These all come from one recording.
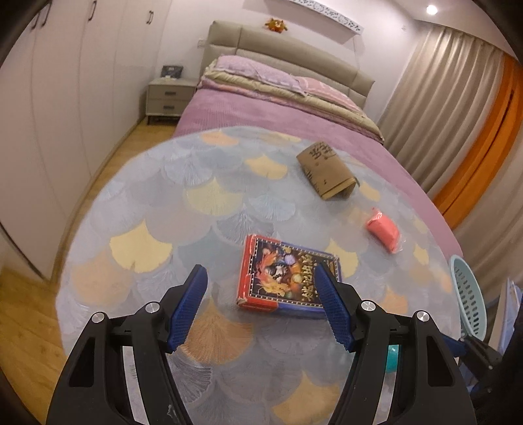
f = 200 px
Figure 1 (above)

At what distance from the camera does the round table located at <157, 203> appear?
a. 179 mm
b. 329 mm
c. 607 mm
a.
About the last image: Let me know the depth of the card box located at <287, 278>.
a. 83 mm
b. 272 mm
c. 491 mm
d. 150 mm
d.
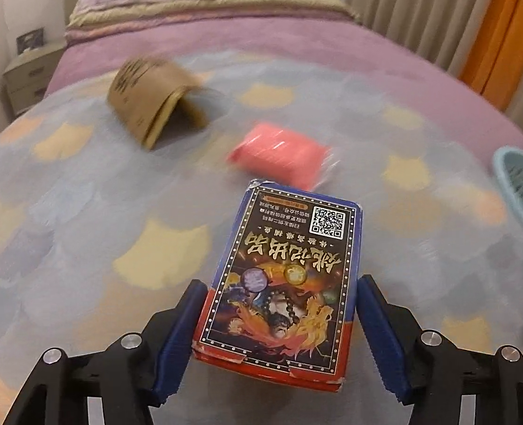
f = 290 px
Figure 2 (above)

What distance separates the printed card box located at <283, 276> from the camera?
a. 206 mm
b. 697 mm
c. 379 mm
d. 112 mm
d.
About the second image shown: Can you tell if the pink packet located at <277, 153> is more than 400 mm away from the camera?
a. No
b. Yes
a.
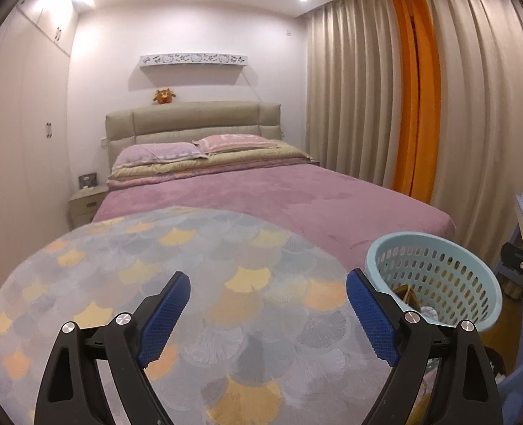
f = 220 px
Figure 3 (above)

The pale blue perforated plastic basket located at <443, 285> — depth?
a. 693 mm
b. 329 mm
b.
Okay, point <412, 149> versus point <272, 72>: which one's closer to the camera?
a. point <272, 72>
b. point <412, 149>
b.
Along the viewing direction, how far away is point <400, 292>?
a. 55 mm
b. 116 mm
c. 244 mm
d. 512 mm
c.
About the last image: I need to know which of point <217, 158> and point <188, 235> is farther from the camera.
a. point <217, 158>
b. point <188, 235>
a.
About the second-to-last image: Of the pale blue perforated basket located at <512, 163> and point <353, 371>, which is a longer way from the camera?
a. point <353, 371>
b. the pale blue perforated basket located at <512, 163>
b.
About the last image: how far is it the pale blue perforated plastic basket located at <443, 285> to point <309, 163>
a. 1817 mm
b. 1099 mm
a.
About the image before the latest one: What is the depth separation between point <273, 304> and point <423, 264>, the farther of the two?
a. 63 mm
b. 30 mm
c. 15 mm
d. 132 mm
a.
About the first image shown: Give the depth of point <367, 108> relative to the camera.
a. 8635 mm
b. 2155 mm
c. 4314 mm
b.
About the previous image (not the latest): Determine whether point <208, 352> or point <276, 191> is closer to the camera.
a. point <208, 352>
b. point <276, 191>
a.
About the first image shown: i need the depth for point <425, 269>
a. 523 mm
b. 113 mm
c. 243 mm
c.
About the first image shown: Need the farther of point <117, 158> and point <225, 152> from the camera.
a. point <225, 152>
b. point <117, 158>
b.
